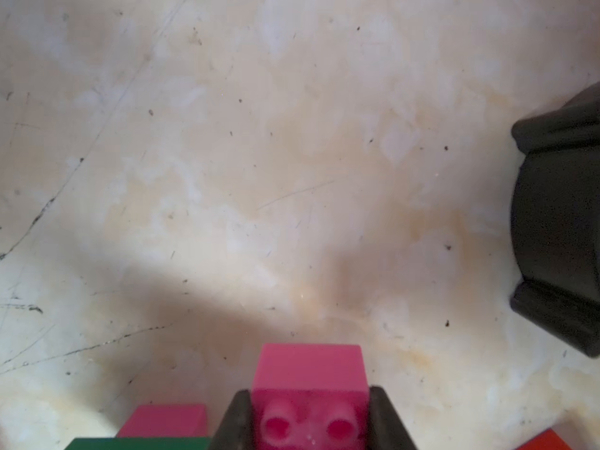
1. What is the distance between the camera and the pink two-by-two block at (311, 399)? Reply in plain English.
The distance from the camera to the pink two-by-two block at (311, 399) is 8.1 cm.
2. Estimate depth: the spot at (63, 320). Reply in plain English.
The distance between the lens and the spot at (63, 320) is 14.4 cm.
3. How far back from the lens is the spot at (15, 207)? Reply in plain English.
Measured from the camera, the spot at (15, 207) is 13.9 cm away.
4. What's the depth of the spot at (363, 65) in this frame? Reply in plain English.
In camera coordinates, the spot at (363, 65) has a depth of 13.2 cm.
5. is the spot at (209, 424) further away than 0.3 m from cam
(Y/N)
N
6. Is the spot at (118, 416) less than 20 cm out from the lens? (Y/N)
Y
